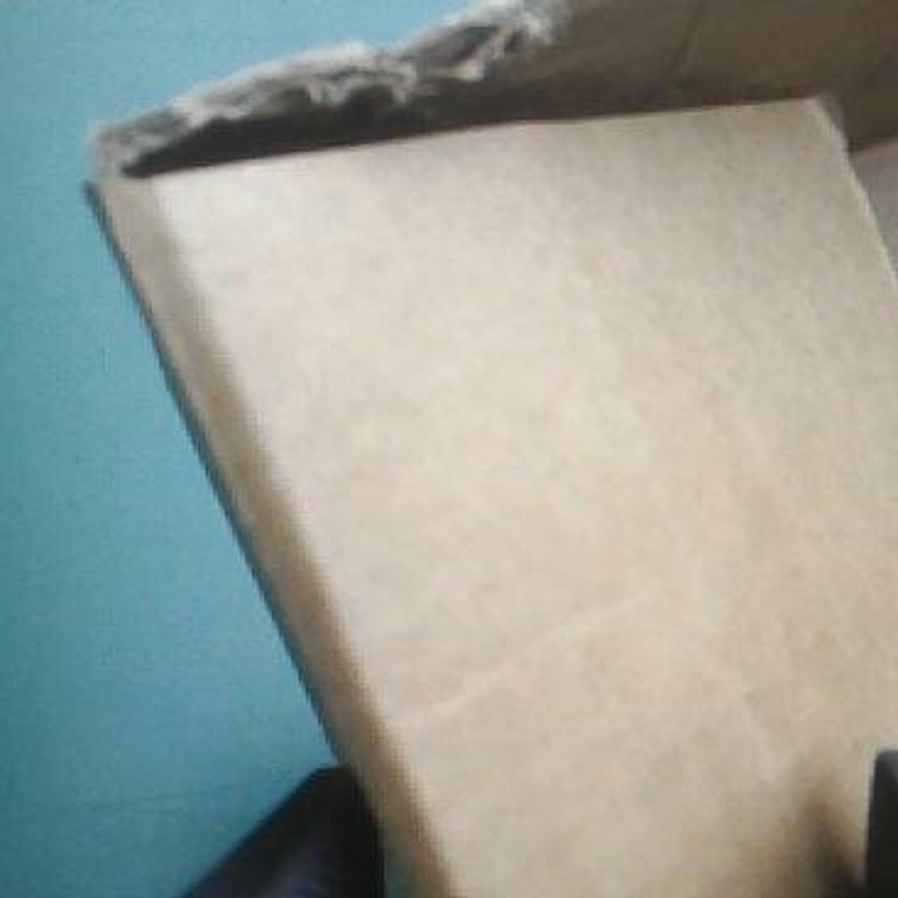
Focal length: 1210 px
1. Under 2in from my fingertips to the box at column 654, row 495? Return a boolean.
true
